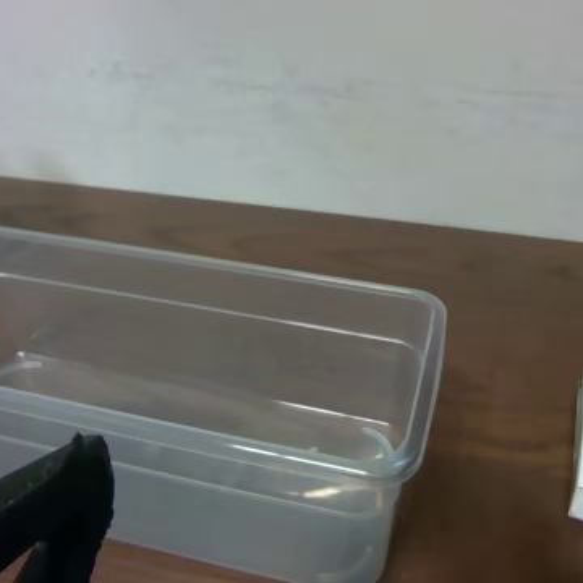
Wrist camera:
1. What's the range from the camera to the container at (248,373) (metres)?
0.348 meters
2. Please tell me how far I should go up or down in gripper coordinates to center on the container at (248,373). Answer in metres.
0.124 meters down
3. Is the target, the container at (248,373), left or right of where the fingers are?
left
